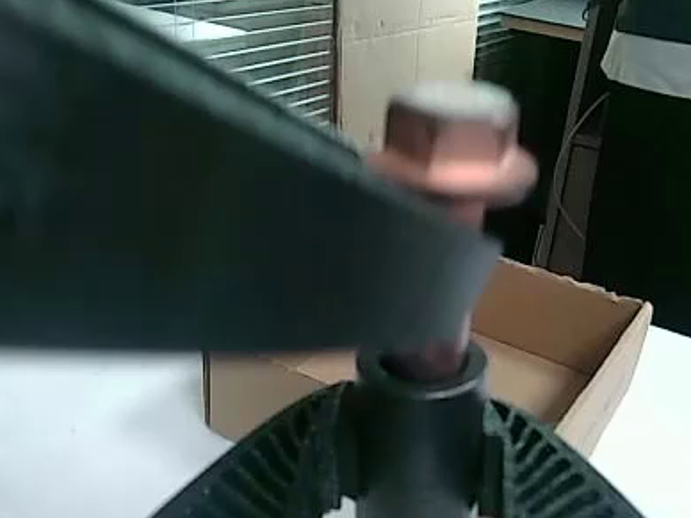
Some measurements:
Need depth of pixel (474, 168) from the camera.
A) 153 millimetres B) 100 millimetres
B
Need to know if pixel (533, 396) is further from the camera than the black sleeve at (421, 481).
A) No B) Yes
B
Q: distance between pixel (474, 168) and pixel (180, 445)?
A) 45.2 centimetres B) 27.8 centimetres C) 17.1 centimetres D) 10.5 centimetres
B
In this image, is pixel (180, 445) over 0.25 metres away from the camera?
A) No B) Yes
B
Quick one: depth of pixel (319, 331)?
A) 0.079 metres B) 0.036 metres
A
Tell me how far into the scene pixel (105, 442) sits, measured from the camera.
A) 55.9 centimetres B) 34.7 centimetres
B
